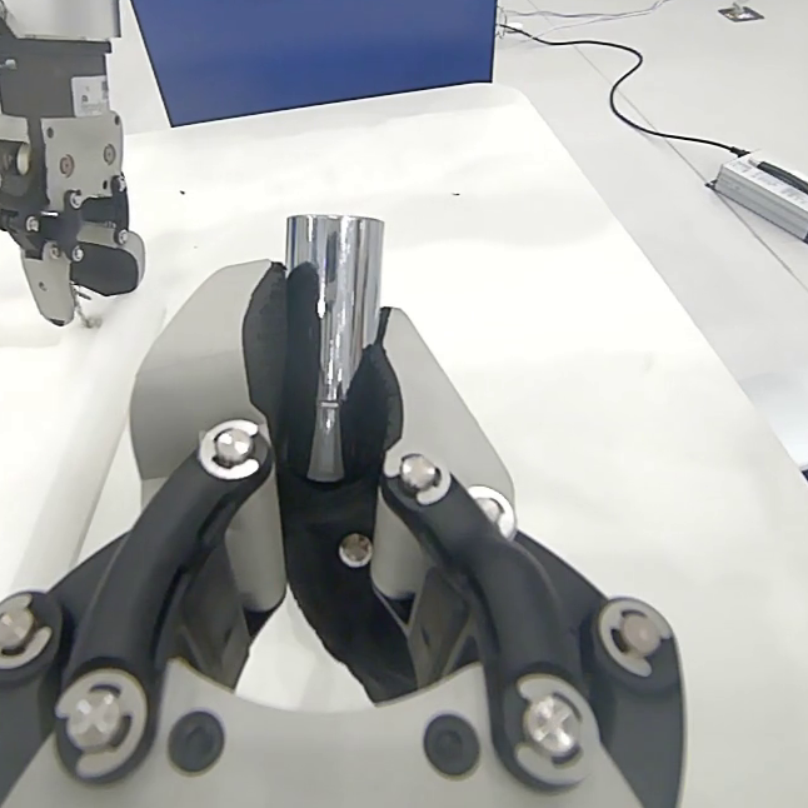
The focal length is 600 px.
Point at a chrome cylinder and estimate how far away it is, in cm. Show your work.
Location: (339, 249)
Edge pixels: (323, 481), (336, 216)
Apparent size = √((336 − 323)² + (481 − 216)²) = 265 px
True size ≈ 5.1 cm
Distance = focal length × true size ÷ apparent size = 600 × 5.1 ÷ 265 = 11.5 cm
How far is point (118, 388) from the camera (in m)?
0.387
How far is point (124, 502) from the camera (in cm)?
33.8
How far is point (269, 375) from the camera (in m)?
0.111
